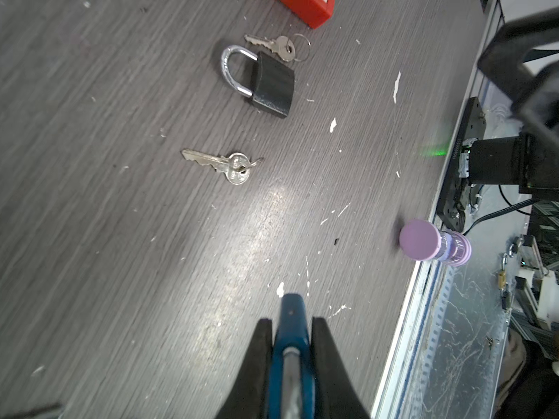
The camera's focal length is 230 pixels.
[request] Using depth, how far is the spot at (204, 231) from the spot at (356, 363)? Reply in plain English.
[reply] Roughly 21.4 centimetres.
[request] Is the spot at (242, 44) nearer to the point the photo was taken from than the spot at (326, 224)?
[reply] yep
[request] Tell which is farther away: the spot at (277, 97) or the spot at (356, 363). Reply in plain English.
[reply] It would be the spot at (356, 363).
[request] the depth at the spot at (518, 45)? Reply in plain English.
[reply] Roughly 7.8 centimetres.
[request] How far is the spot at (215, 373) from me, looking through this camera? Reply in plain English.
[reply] Roughly 16.2 centimetres from the viewpoint.
